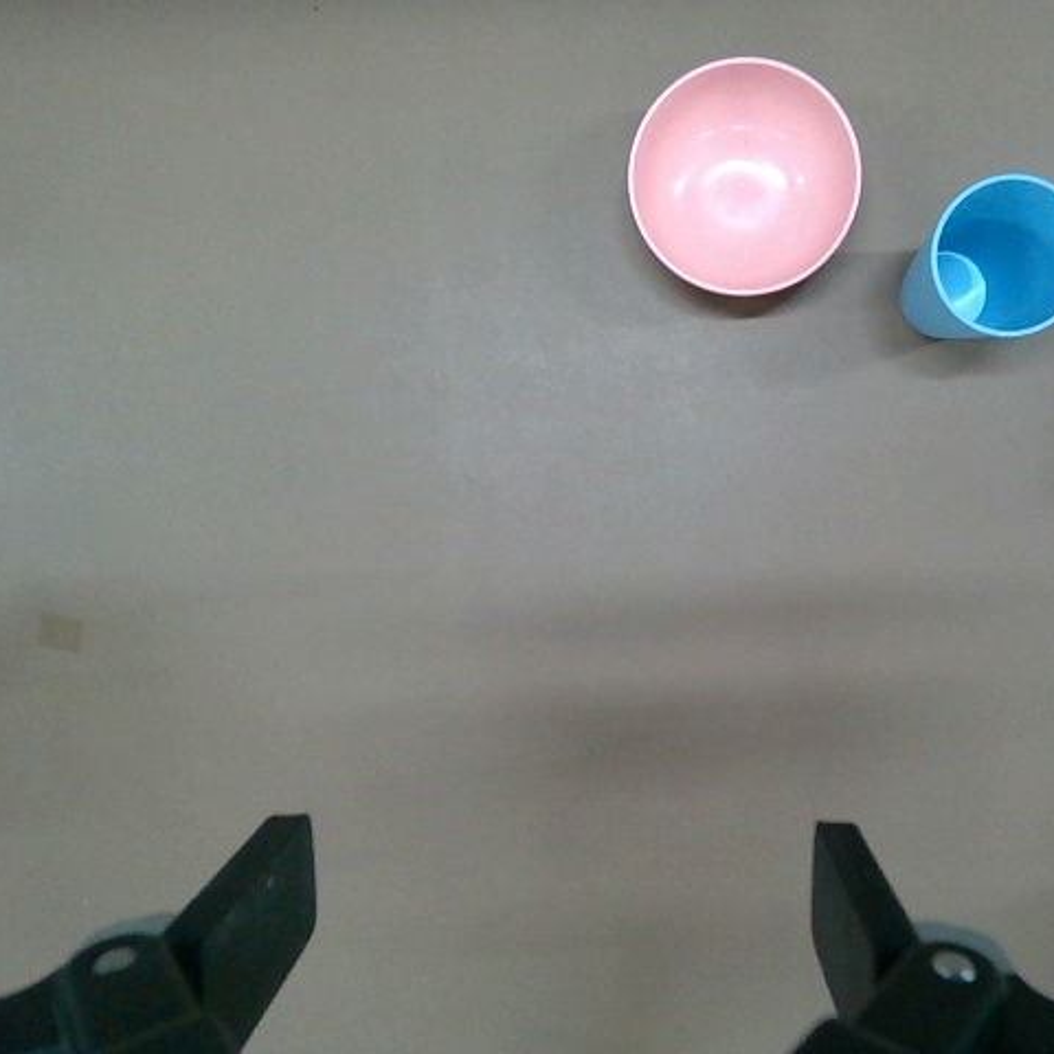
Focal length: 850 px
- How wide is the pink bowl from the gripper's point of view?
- 5.4 inches.
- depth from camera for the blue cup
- 20.3 inches.
